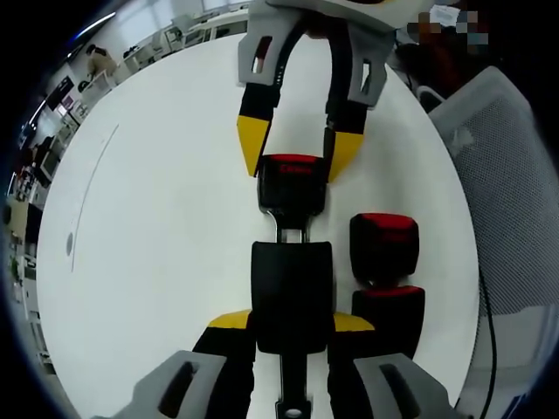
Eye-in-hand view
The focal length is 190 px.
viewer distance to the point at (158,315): 4.9in.
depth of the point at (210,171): 6.4in.
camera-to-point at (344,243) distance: 5.6in.
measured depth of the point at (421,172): 6.5in.
